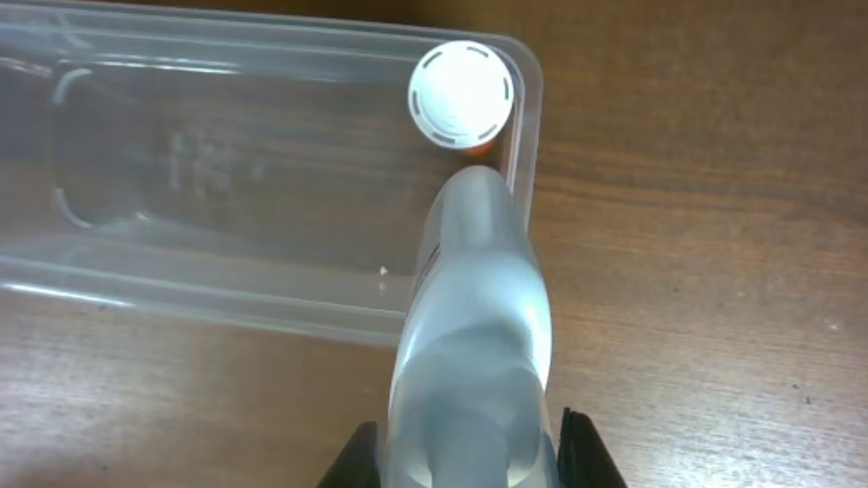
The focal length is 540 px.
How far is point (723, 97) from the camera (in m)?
0.30
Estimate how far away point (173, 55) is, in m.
0.33
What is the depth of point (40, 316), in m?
0.37
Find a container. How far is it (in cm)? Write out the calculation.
Location: (173, 161)
Endpoints: (203, 317), (227, 14)
Apparent size = √((227 - 203)² + (317 - 14)²) = 304 px
Physical size ≈ 19.1 cm
Depth = focal length × physical size / apparent size = 540 × 19.1 / 304 = 33.9 cm
